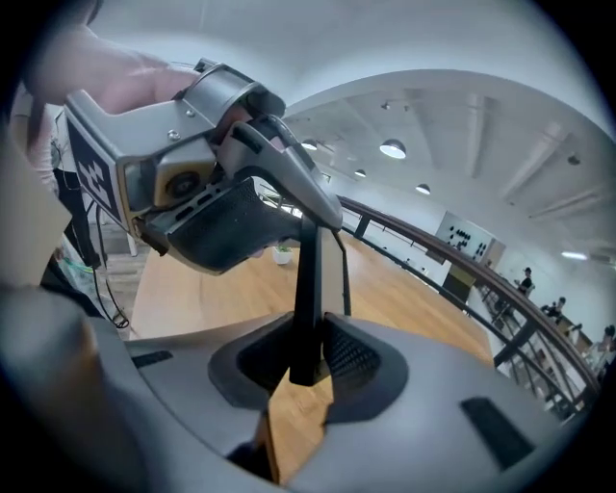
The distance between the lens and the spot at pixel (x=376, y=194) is 525.3 cm.
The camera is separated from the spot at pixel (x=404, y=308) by 39.6 cm.
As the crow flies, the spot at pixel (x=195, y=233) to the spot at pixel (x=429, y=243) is 94.1 cm.
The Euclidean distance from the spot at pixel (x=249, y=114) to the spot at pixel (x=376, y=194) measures 605.5 cm.
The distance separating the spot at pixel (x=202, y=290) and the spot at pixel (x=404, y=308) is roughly 55.5 cm.
